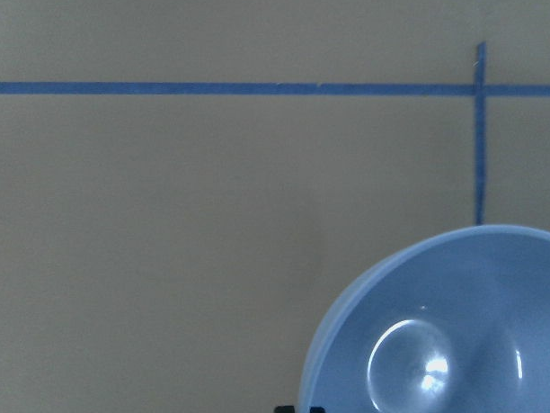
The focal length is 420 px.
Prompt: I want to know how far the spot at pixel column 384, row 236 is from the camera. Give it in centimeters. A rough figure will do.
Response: about 34cm

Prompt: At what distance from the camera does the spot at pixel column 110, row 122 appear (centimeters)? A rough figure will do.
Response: about 33cm

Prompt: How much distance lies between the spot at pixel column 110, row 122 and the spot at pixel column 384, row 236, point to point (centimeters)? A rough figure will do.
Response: about 24cm

